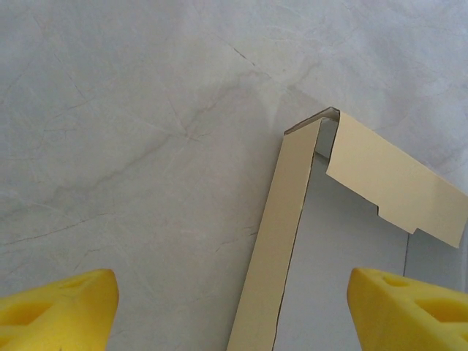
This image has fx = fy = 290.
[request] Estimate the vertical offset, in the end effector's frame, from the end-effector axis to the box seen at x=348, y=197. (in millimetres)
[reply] down by 34
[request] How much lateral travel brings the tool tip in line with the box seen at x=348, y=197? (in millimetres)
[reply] right by 87
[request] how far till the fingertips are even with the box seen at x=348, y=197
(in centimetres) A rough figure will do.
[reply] 11
